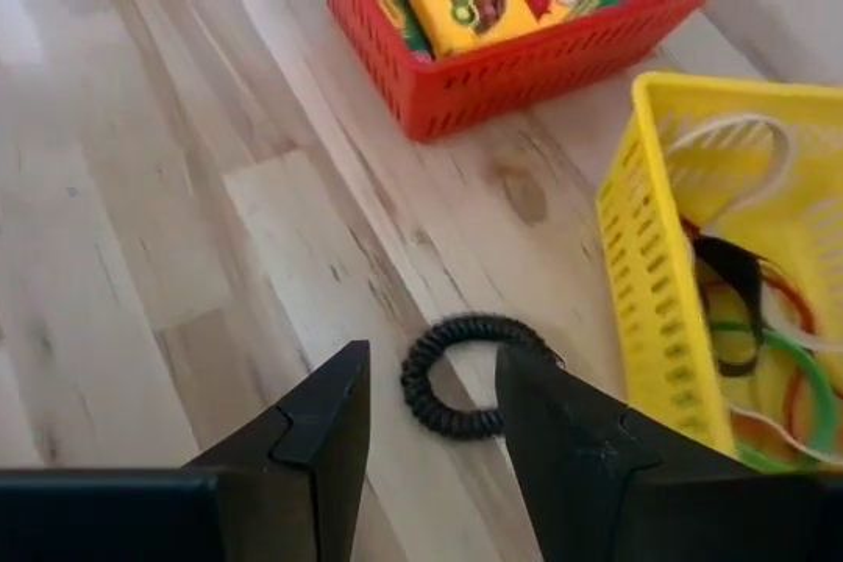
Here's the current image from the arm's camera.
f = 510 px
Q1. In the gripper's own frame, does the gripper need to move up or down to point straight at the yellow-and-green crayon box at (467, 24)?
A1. Move up.

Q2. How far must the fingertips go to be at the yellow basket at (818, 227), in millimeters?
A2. Approximately 196 mm.

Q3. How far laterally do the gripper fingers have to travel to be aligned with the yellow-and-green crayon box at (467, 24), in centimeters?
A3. Around 1.6 cm right.

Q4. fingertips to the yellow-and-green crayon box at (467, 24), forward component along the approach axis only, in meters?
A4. 0.117 m.

